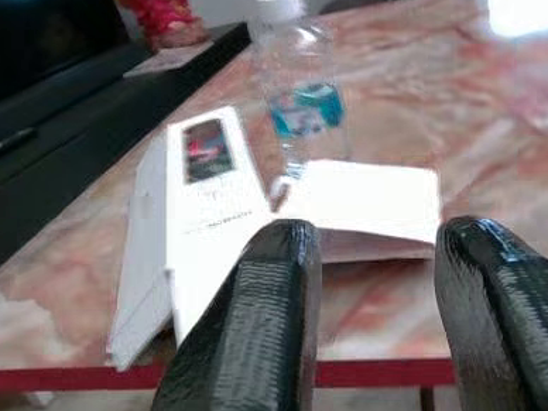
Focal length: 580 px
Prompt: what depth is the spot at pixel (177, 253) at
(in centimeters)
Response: 32.4 cm

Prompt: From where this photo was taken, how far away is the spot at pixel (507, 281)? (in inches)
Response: 2.7 in

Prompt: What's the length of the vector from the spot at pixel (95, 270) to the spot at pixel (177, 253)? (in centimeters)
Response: 11.3 cm

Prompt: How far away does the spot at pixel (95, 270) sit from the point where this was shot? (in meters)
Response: 0.412 m

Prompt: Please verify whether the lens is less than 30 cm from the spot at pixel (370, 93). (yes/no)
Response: No

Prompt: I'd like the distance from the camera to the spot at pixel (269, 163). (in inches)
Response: 18.7 in

